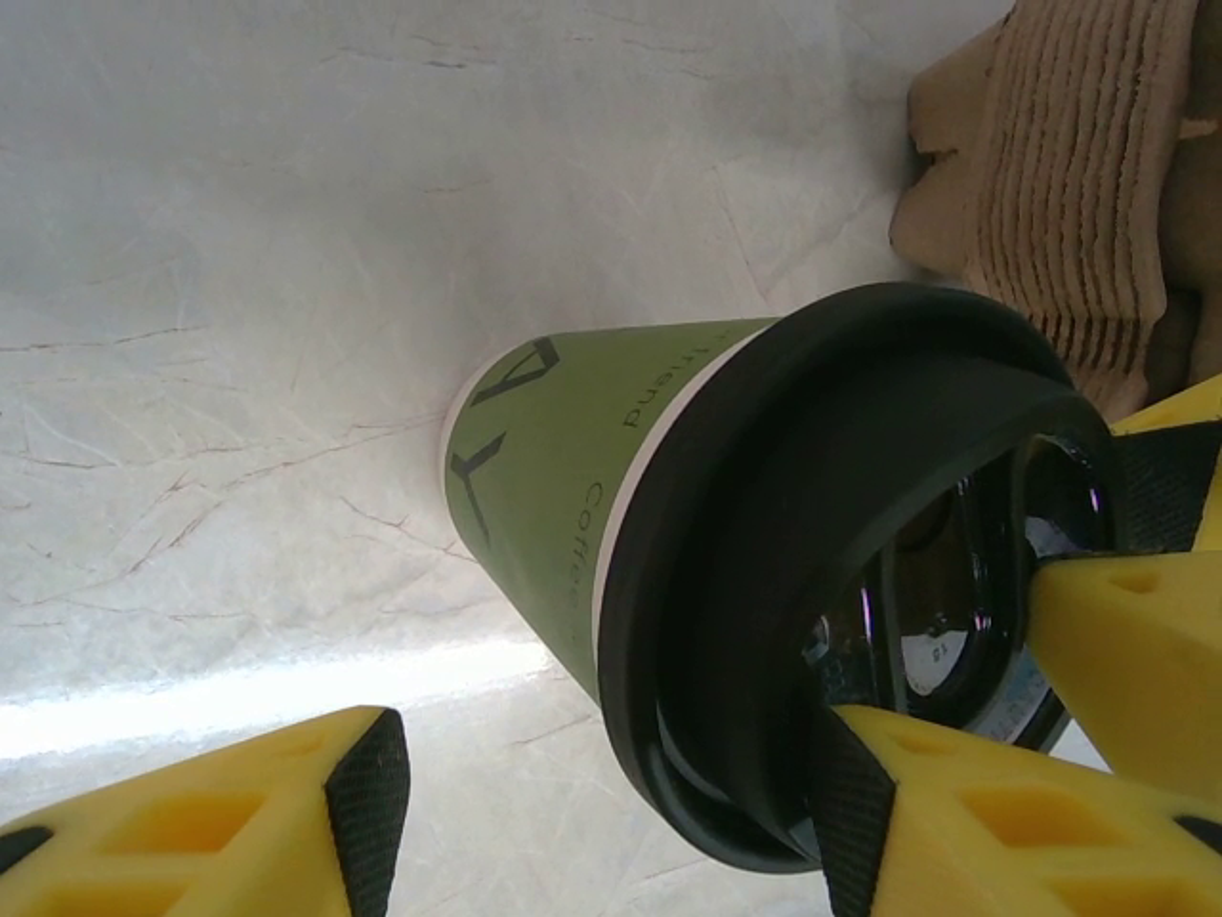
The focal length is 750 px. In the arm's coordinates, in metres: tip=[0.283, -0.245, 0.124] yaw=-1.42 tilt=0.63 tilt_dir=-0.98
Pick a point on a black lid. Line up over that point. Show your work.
Black lid: at (820, 574)
Going straight down, the gripper lands at: (606, 745)
Gap right in the image ≈ 0.017 m
Gap up in the image ≈ 0.024 m
Image right, in the arm's axes = (cos(yaw), sin(yaw)) = (cos(-1.42), sin(-1.42)) = (0.150, -0.989)
Image up, in the arm's axes = (-sin(yaw), cos(yaw)) = (0.989, 0.150)
Move = gap right · image right + gap up · image up = 0.017 · (0.150, -0.989) + 0.024 · (0.989, 0.150) = (0.026, -0.013) m
Target = tip + move = (0.283, -0.245) + (0.026, -0.013) = (0.309, -0.258) m
Length of the move = √(0.026² + (-0.013)²) = 0.029 m
Already lined up (within 0.02 m)? 0.029 ≥ 0.02, so no
